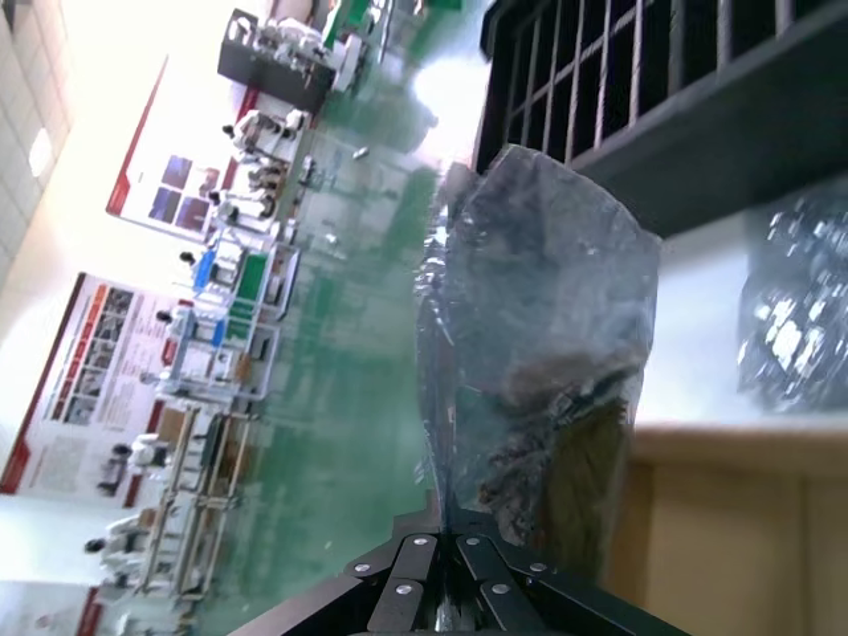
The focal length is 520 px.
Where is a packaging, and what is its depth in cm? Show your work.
Pixel: (793, 308)
Edge pixels: (793, 195), (793, 411)
Size in the image = 411 − 195 = 216 px
Actual size ≈ 16.4 cm
Distance from the camera = focal length × actual size ÷ size in the image = 520 × 16.4 ÷ 216 = 39.5 cm
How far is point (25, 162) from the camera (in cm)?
580.7
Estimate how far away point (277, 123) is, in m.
4.408
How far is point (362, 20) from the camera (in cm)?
565.6
